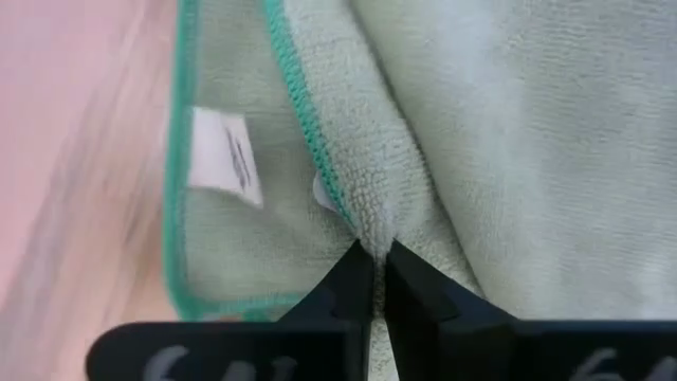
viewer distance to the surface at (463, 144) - 108 mm
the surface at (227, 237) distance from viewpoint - 111 mm
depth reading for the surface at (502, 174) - 111 mm
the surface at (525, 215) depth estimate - 113 mm
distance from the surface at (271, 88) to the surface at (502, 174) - 78 mm
